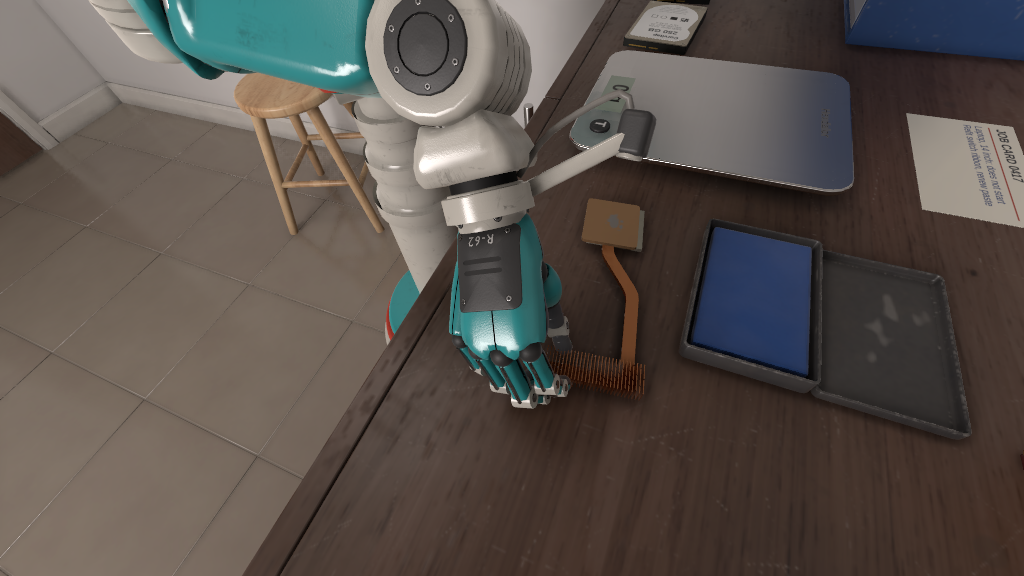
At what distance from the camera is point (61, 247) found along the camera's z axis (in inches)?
60.11

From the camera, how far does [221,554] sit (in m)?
0.919

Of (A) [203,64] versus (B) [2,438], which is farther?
(B) [2,438]

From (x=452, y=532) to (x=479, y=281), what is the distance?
13.1 centimetres

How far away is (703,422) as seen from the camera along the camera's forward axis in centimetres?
24.1

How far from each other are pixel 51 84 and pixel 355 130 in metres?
1.467

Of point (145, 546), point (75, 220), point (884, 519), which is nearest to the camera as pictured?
point (884, 519)

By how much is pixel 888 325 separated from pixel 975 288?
73 mm

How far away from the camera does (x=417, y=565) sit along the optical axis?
0.212 metres

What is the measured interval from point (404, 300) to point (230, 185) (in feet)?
3.619

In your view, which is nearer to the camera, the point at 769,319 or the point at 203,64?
the point at 203,64

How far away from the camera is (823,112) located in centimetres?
36.3

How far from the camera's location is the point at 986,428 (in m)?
0.227

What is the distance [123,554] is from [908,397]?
54.22 inches

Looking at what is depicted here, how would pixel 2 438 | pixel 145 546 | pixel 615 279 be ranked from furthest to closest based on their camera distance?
1. pixel 2 438
2. pixel 145 546
3. pixel 615 279

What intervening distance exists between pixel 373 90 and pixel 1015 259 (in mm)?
418

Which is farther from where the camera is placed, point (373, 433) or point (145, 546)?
point (145, 546)

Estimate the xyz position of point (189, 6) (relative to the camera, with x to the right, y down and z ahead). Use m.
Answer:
(-0.146, -0.127, 0.194)

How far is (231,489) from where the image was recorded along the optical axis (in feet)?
3.266

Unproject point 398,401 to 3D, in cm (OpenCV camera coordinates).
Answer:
(-7.0, 7.0, 26.2)

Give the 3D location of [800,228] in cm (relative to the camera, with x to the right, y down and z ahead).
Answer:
(21.3, -4.4, 31.6)

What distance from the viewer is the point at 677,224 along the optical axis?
32.8 centimetres

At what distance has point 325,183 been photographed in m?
1.323
